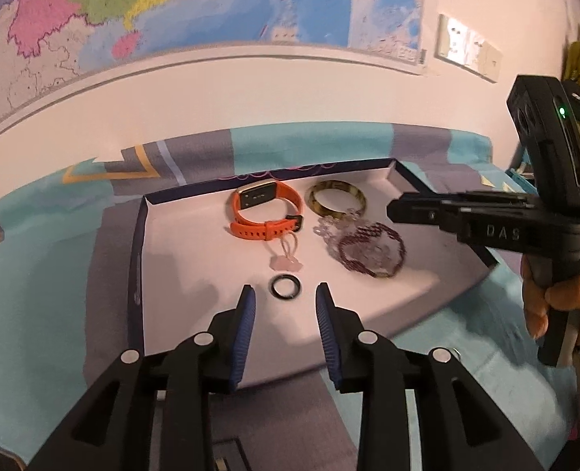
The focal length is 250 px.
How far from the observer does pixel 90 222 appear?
22.0 cm

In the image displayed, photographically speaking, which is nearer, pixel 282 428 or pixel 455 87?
pixel 282 428

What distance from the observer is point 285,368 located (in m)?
0.14

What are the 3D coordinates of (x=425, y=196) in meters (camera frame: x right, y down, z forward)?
(0.109, -0.031, 0.178)

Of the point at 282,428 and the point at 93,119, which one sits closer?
the point at 282,428

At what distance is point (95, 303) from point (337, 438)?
20.6 cm

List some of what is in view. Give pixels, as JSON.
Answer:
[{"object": "wall plate", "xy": [468, 48]}, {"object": "black ring", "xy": [272, 286]}, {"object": "clear bead bracelet", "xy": [330, 224]}, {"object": "coloured map", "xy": [160, 7]}, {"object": "mottled brown bangle", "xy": [357, 195]}, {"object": "purple beaded bracelet", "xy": [371, 250]}]

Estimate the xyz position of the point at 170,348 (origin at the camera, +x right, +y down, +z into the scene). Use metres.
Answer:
(-0.080, 0.077, 0.142)

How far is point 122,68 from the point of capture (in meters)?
0.19

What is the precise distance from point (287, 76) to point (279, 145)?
0.305 feet

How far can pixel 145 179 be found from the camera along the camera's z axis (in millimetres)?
275

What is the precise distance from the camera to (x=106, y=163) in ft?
0.78

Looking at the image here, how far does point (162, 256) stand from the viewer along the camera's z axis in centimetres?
19.6

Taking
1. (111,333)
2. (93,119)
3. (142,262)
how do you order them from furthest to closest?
(93,119), (142,262), (111,333)

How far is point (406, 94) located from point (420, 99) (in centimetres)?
3.9

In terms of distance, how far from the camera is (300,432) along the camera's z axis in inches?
4.53

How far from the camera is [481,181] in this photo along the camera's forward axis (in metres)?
0.34

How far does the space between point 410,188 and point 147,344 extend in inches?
12.07
